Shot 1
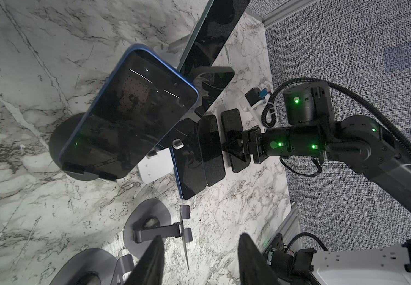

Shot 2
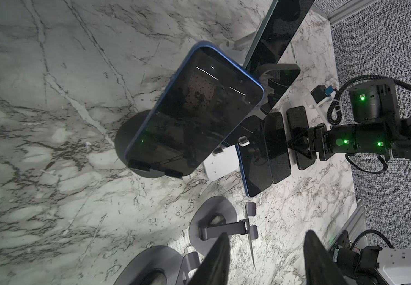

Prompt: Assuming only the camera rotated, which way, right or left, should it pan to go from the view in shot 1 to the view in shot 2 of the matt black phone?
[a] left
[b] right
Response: a

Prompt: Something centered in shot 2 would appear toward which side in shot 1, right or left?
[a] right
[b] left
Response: b

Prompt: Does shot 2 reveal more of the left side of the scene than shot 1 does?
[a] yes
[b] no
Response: a

